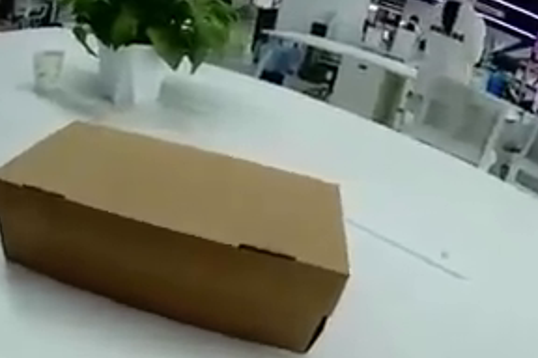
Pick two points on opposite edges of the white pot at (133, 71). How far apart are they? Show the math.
Physical size ≈ 14.0 cm
Edges: (99, 75), (165, 75)
Size in pixels = 165 - 99 = 66 px
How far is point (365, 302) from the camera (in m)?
0.372
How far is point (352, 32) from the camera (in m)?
5.083
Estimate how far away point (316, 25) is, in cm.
498.3
